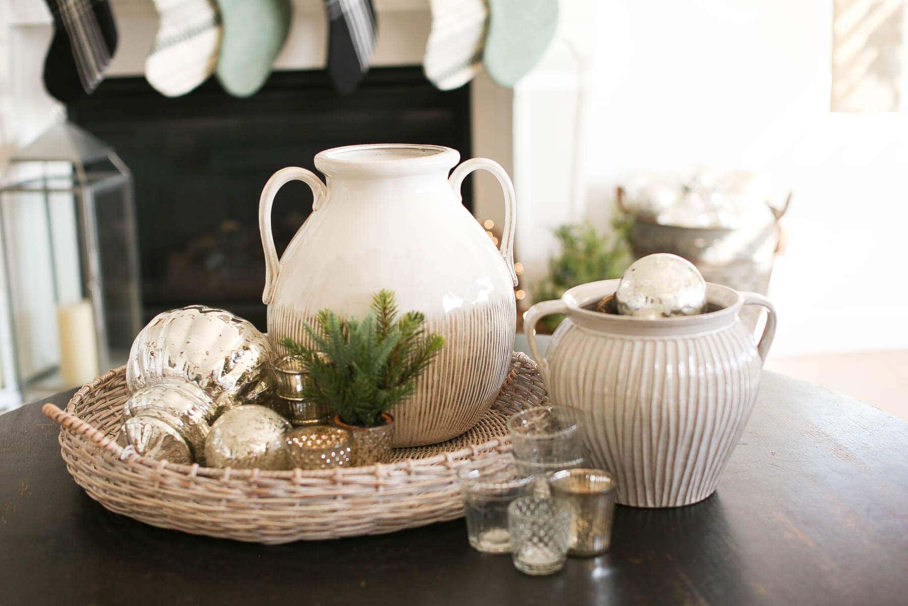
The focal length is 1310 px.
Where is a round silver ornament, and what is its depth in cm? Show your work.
Location: (203, 354)
Endpoints: (133, 343), (268, 367)
Size in pixels = sqrt((268 - 133)^2 + (367 - 343)^2) = 137 px
Real size: about 12.3 cm
Depth = focal length * real size / size in pixels = 1310 * 12.3 / 137 = 117.6 cm
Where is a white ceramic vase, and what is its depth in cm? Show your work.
Location: (406, 259)
Endpoints: (319, 155), (493, 398)
Size in pixels = sqrt((493 - 319)^2 + (398 - 155)^2) = 299 px
Real size: about 26.3 cm
Depth = focal length * real size / size in pixels = 1310 * 26.3 / 299 = 115.2 cm
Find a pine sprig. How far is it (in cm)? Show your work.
Location: (365, 359)
Endpoints: (303, 390), (440, 335)
Size in pixels = sqrt((440 - 303)^2 + (390 - 335)^2) = 148 px
Real size: about 12.0 cm
Depth = focal length * real size / size in pixels = 1310 * 12.0 / 148 = 106.2 cm
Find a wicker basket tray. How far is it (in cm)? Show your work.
Location: (279, 491)
Endpoints: (75, 476), (508, 447)
Size in pixels = sqrt((508 - 75)^2 + (476 - 447)^2) = 434 px
Real size: about 34.0 cm
Depth = focal length * real size / size in pixels = 1310 * 34.0 / 434 = 102.6 cm
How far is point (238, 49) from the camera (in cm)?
247.2
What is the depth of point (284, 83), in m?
2.76
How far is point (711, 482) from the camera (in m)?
1.09
